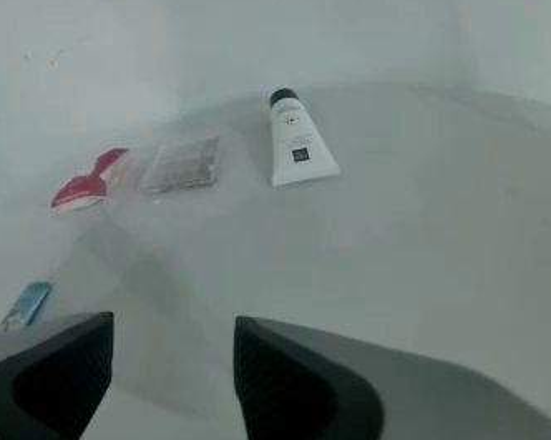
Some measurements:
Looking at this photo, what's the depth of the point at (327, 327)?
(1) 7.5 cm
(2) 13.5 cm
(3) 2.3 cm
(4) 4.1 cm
2
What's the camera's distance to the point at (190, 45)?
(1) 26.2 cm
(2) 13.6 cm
1
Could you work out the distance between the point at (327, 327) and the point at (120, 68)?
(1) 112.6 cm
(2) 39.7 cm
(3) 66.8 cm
2
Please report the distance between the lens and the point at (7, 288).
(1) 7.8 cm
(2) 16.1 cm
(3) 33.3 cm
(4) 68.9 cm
2
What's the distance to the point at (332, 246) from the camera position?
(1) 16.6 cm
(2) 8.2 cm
1
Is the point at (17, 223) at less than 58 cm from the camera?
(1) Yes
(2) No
1
